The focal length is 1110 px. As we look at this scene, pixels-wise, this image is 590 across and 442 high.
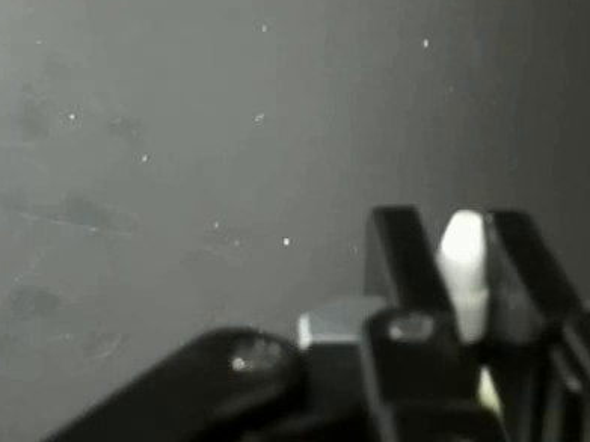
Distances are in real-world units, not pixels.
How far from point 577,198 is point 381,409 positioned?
0.211 metres

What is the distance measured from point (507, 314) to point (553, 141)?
16.7 cm

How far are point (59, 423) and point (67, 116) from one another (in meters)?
0.094

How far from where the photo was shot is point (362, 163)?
32.2cm

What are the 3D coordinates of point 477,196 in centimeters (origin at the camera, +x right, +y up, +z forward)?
(5.1, 0.7, 31.3)

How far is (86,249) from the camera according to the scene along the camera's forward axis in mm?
332

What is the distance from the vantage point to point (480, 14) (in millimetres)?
327

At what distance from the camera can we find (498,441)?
0.102 m

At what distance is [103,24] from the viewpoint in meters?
0.351

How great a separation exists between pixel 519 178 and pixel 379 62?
0.054 m

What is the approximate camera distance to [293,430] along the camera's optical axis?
4.77 inches

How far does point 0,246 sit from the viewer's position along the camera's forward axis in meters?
0.338

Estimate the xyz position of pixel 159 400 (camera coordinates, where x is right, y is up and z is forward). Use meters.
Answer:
(-0.014, -0.018, 0.114)

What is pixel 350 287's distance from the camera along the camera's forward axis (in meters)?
0.313

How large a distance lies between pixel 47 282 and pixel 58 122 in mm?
51

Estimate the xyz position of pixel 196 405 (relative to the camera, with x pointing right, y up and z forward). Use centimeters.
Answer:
(-1.0, -1.9, 11.3)

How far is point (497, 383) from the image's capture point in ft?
0.527
